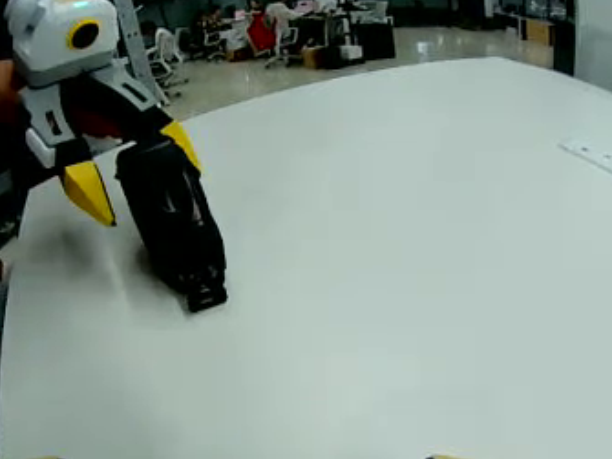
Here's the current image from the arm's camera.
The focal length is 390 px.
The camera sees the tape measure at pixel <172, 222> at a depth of 8.5 in.
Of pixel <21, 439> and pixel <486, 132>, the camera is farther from pixel <486, 132>.
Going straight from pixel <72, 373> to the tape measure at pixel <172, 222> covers 4.2 in.
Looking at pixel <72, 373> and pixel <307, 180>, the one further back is pixel <307, 180>.
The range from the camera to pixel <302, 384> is 6.6 in.
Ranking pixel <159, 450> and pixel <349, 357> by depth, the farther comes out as pixel <349, 357>.
